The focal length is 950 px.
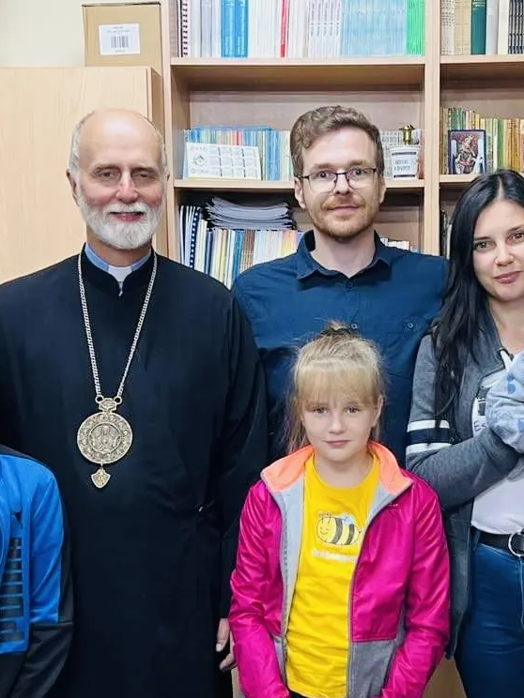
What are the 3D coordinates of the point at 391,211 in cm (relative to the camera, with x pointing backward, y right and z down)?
(-309, 42, -45)

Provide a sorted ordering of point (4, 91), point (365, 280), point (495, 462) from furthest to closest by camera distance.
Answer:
point (4, 91), point (365, 280), point (495, 462)

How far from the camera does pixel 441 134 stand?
2.88 metres

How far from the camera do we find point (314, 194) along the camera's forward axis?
1.95 meters

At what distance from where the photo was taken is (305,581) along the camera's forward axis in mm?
1659

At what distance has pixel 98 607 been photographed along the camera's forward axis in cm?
170

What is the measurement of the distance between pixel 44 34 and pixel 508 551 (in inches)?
96.1

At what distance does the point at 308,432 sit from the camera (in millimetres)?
1672

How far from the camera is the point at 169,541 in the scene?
1.72 metres

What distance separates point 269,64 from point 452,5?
57cm

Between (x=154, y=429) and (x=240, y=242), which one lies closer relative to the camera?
(x=154, y=429)

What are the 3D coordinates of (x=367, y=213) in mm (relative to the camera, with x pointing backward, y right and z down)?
(-1958, 219, -277)

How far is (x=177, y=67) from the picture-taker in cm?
284

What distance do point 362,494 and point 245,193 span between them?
63.7 inches

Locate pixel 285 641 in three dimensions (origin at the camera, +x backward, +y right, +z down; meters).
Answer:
(-1.68, 0.04, 0.52)

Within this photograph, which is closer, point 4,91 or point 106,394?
point 106,394

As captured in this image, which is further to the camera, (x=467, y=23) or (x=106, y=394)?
(x=467, y=23)

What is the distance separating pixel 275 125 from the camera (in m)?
3.14

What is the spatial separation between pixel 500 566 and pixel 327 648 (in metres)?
0.36

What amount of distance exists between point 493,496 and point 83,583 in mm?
759

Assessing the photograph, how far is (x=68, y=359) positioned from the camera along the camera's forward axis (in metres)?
1.74

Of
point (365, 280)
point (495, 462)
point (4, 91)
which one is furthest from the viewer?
point (4, 91)

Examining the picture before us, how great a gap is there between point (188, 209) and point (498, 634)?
1.71 metres
